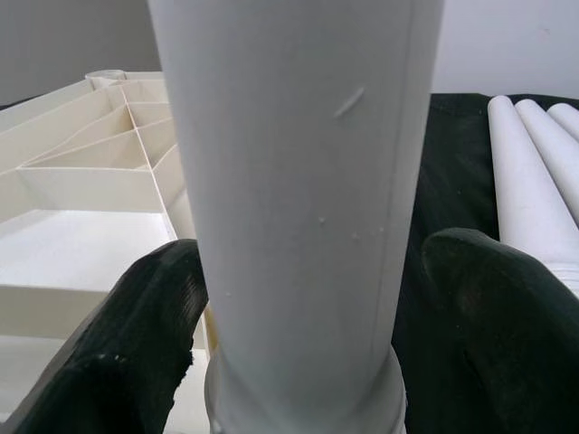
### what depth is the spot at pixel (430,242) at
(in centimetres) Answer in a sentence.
Looking through the camera, the spot at pixel (430,242) is about 10.0 centimetres away.

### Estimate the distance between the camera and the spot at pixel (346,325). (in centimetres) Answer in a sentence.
The distance between the lens and the spot at pixel (346,325) is 5.9 centimetres.

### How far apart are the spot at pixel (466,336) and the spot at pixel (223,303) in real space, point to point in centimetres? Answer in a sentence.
In the real scene, the spot at pixel (466,336) and the spot at pixel (223,303) are separated by 5.6 centimetres, point to point.

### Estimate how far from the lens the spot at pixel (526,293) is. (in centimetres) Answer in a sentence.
The distance from the camera to the spot at pixel (526,293) is 6.3 centimetres.

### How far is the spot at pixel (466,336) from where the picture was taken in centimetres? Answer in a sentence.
The camera sees the spot at pixel (466,336) at a depth of 8.1 centimetres.

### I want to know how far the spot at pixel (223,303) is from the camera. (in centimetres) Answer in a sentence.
The range from the camera to the spot at pixel (223,303) is 6.2 centimetres.

